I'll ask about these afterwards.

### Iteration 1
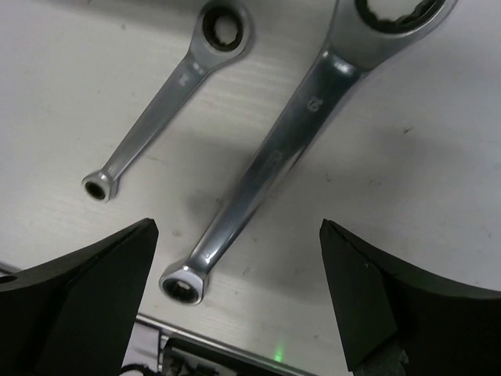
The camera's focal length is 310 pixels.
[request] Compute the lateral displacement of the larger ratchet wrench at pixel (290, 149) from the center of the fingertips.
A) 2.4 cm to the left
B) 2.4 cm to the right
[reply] B) 2.4 cm to the right

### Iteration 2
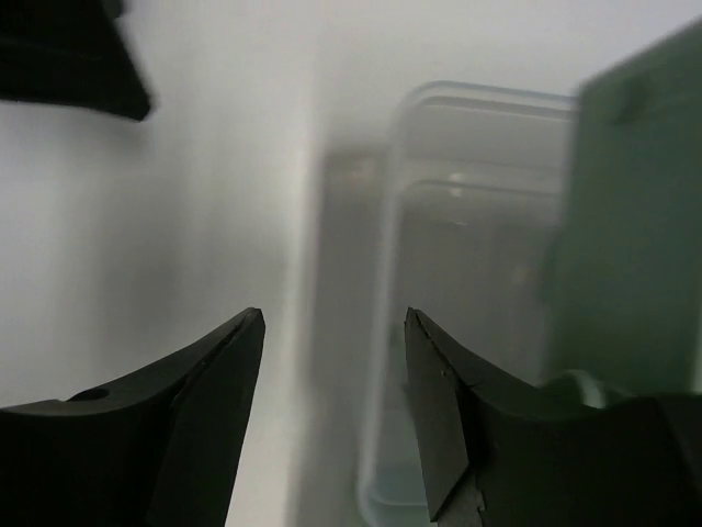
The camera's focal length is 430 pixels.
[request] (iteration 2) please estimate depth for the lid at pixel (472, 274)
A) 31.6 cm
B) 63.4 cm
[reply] A) 31.6 cm
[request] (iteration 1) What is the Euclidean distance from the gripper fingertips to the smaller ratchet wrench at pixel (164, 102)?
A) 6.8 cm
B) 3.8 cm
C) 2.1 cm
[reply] A) 6.8 cm
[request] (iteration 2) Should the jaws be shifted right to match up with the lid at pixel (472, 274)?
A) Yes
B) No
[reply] A) Yes
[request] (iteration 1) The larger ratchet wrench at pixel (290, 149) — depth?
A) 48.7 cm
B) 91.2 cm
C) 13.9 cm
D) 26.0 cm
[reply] C) 13.9 cm
